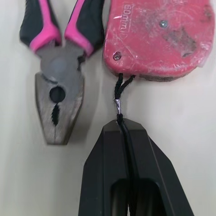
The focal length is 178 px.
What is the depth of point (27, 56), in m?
0.113
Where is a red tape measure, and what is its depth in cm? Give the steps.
Pixel: (159, 36)
Opposite edges: (105, 40), (213, 40)
Size in pixels = 213 - 105 = 108 px
Physical size: about 5.7 cm
Distance = focal length * physical size / size in pixels = 178 * 5.7 / 108 = 9.4 cm
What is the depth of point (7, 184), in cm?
10.1
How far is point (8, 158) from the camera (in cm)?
10.3
